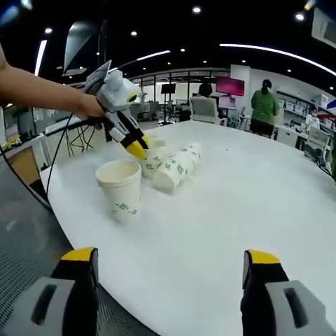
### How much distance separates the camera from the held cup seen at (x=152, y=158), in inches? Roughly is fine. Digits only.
13

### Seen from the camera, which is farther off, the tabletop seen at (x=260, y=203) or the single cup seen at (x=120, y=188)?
tabletop

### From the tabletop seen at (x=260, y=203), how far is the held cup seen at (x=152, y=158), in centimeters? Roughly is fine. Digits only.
25

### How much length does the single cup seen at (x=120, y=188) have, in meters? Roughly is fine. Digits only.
0.09

